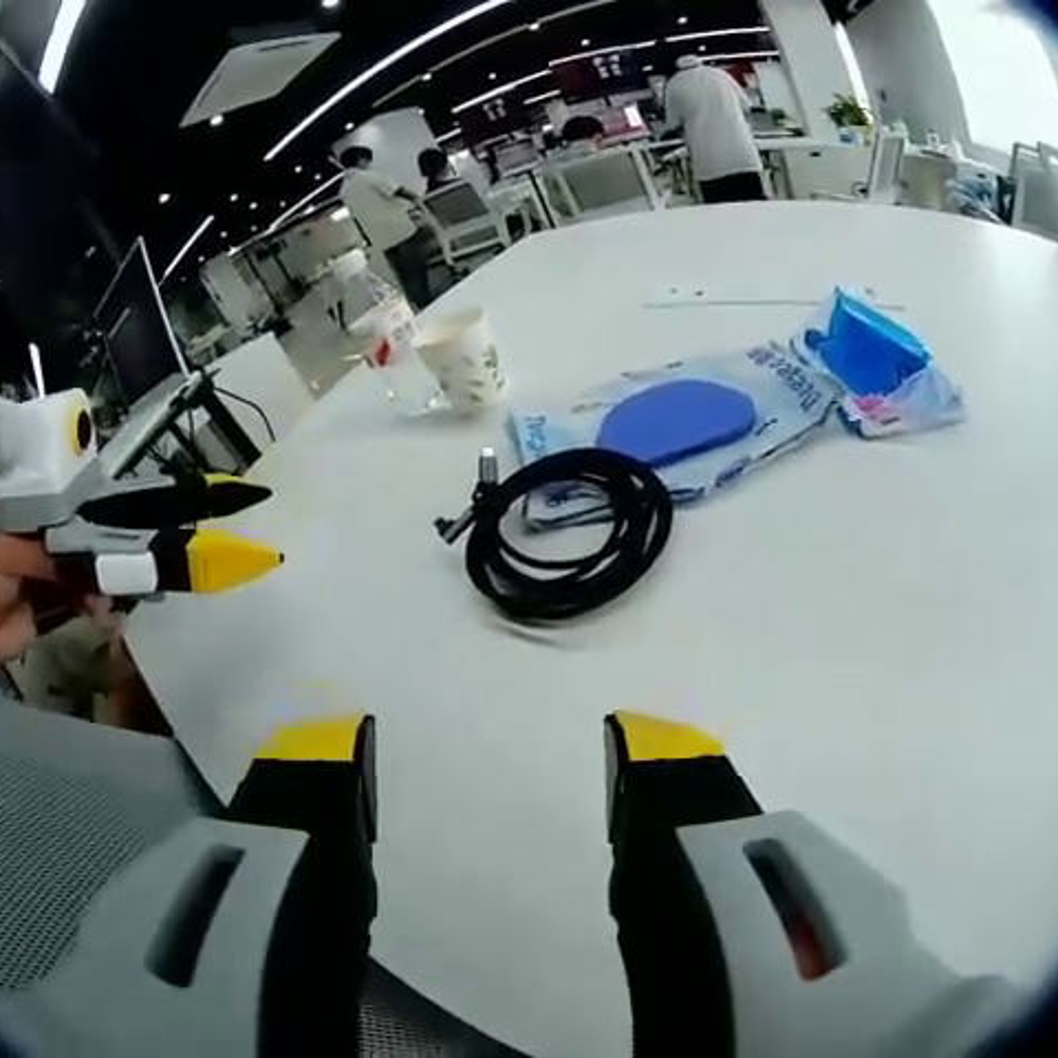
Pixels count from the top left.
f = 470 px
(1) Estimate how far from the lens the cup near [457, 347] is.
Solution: The range from the camera to the cup near [457, 347] is 0.355 meters.
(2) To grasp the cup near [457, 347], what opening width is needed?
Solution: The cup near [457, 347] is roughly 0.055 meters across.
